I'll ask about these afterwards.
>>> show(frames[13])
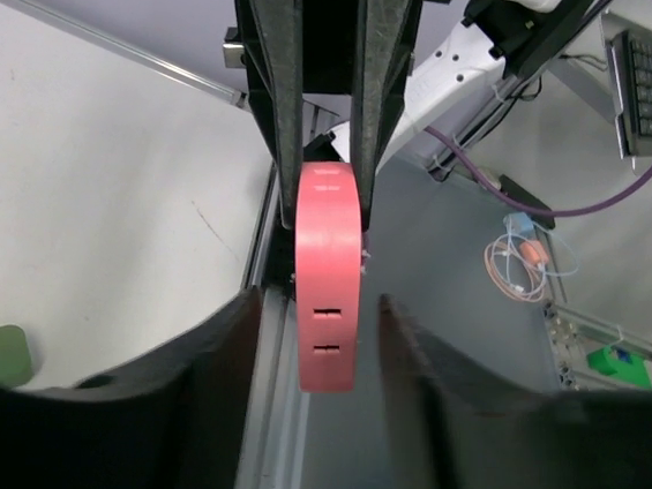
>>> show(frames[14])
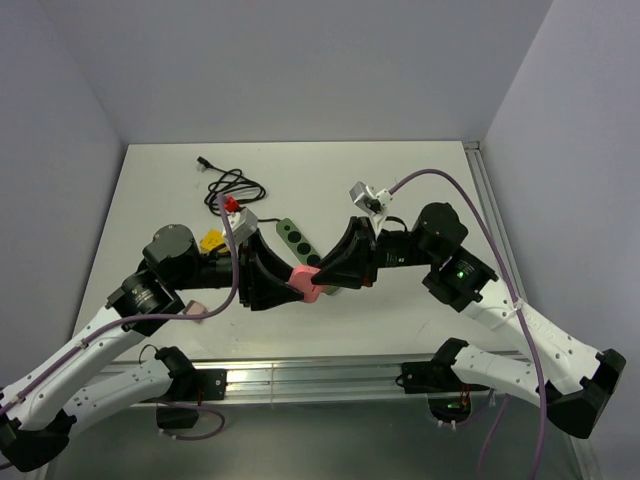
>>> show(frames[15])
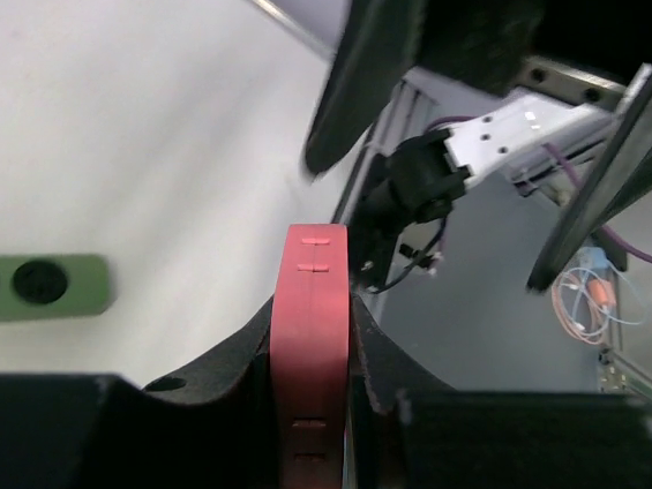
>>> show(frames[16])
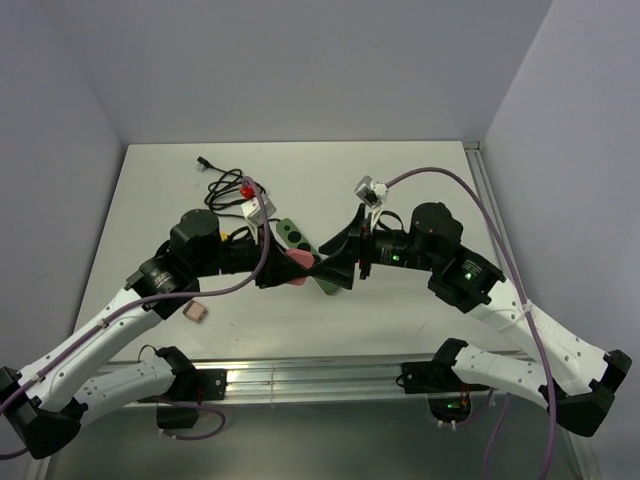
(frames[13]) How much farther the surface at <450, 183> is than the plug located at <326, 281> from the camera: 735 mm.
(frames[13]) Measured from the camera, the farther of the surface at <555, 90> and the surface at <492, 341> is the surface at <555, 90>.
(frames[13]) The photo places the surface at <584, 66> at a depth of 692 mm.
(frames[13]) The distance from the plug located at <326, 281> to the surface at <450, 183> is 783 mm.
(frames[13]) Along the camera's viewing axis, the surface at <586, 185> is 1003 mm out.
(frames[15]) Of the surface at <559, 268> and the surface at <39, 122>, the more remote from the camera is the surface at <39, 122>.
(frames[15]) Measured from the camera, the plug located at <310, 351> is 94 mm away.
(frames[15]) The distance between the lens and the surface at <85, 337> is 375 mm.
